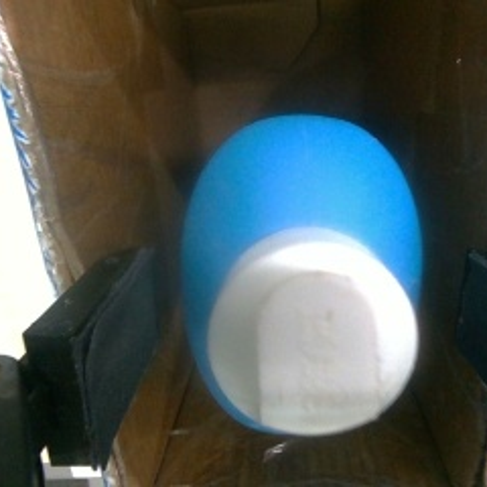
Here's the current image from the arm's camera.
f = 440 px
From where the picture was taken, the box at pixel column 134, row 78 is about 14.0 cm away.
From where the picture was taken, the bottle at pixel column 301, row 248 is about 6.7 cm away.
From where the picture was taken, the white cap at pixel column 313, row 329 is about 6.9 cm away.
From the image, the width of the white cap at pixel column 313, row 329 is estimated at 3.5 cm.
